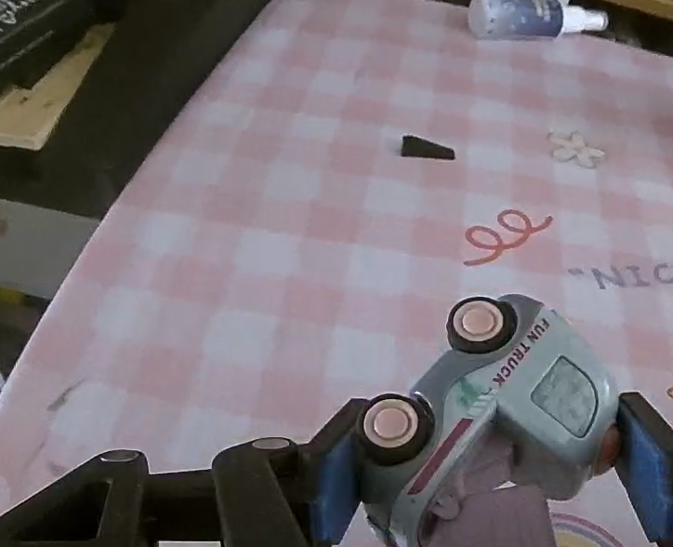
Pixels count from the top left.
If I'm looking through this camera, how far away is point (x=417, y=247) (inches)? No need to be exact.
Approx. 13 inches.
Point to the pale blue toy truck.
(x=498, y=412)
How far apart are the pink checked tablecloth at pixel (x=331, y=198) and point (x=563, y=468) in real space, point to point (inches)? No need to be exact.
Approx. 10 inches.
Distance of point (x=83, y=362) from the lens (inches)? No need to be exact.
Approx. 11 inches.
